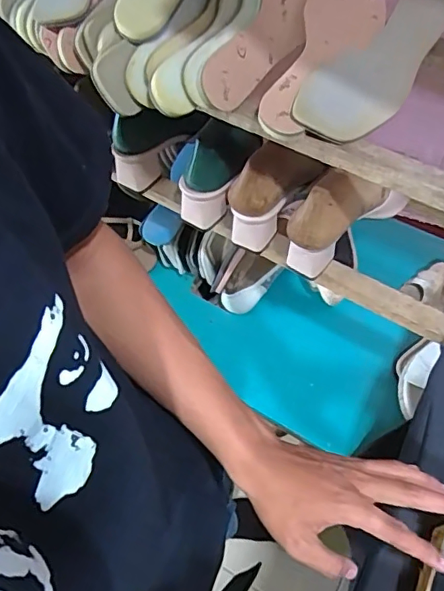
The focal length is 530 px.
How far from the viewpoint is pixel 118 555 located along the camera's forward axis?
14.11 inches

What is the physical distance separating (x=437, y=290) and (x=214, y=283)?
1.210ft

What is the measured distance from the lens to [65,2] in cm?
54.0

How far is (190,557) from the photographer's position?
0.480 m

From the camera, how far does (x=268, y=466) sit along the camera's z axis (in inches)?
17.68

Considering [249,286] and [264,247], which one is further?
[249,286]

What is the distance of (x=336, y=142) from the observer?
484 millimetres

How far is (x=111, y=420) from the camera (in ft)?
1.067

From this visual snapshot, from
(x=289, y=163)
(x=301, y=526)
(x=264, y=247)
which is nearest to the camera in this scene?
(x=301, y=526)

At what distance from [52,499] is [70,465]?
20 millimetres

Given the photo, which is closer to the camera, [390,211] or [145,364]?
[145,364]

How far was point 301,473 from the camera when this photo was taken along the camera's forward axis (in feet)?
1.456

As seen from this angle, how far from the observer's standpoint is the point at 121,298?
451mm

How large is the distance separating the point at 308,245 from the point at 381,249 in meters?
0.420

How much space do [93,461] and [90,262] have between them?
17.5 centimetres

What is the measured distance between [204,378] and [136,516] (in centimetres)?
13.2

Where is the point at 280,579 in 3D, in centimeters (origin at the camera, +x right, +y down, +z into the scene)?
(13.8, 65.6, 123.9)

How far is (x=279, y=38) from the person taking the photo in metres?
0.539

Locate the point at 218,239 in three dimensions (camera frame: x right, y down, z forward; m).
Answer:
(-0.004, -0.091, 0.860)

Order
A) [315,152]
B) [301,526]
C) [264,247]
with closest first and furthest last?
[301,526], [315,152], [264,247]

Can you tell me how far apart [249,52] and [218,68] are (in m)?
0.040

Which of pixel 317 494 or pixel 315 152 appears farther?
pixel 315 152

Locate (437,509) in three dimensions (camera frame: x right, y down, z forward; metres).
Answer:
(0.174, 0.173, 0.423)
